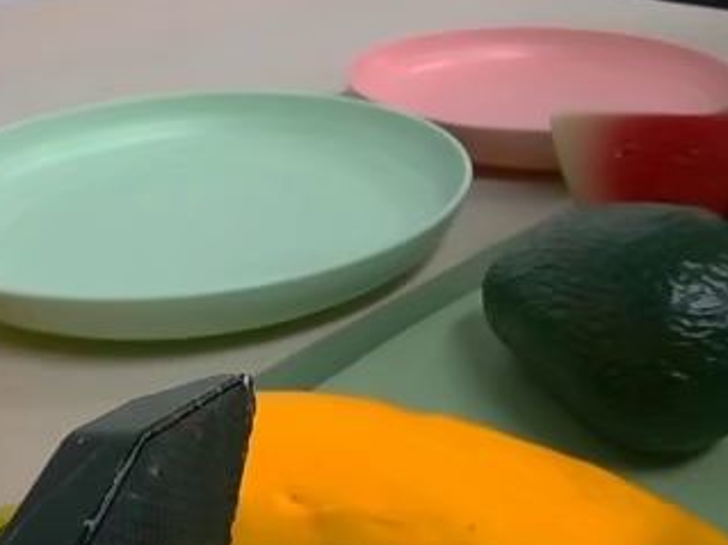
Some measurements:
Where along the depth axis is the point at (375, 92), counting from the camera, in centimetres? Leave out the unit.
46.8
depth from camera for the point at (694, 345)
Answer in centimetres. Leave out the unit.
18.4
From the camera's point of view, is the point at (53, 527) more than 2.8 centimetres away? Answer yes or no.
Yes
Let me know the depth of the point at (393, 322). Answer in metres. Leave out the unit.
0.278
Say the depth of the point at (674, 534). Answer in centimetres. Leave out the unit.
14.1
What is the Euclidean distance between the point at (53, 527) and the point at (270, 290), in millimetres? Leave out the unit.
193
